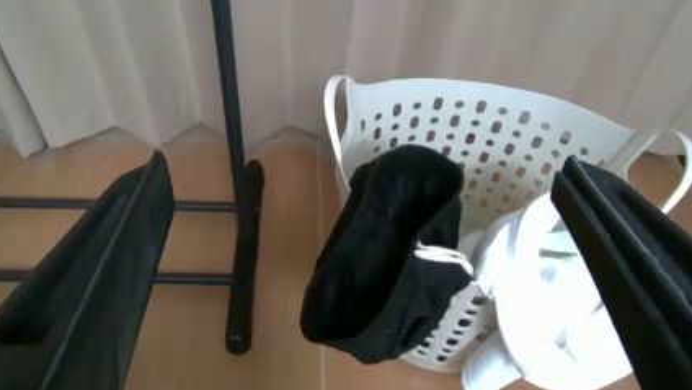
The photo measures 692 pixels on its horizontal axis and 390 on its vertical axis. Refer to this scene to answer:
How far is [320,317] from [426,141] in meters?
0.46

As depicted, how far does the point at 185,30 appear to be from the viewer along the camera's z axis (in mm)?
951

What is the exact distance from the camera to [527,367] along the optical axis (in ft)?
1.89

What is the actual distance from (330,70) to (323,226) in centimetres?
29.8

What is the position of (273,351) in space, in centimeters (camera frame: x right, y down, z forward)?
(-11.9, 25.6, 86.1)

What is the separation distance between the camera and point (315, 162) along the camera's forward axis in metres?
1.16

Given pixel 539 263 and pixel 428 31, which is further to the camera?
pixel 428 31

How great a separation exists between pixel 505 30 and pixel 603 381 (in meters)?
0.63

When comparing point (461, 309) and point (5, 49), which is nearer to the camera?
point (461, 309)

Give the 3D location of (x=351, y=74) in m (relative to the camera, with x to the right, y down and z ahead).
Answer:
(0.010, -0.227, 1.008)

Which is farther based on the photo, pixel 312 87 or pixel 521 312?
pixel 312 87

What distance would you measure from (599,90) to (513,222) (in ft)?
2.10

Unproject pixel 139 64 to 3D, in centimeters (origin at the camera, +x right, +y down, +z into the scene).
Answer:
(-37.1, -23.4, 94.4)

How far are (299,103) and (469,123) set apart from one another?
38.4 centimetres

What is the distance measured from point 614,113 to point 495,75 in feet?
0.97

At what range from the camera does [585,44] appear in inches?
39.64

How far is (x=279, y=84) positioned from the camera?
1059mm

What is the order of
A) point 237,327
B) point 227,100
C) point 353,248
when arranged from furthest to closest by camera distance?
point 237,327 > point 227,100 > point 353,248

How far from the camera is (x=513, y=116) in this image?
866mm

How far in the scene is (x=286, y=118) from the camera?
1.14 m

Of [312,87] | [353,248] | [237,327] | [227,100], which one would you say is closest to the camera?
[353,248]

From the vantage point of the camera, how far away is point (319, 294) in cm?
56.0

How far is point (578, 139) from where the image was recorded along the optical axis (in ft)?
2.71
